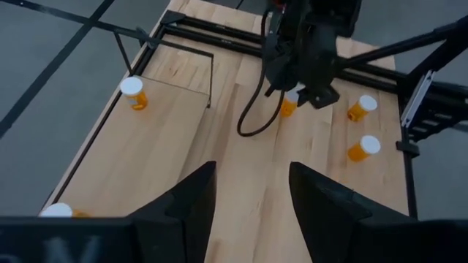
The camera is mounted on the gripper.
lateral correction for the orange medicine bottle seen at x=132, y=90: Left: 22.0 cm
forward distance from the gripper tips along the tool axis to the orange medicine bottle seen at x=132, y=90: 38.2 cm
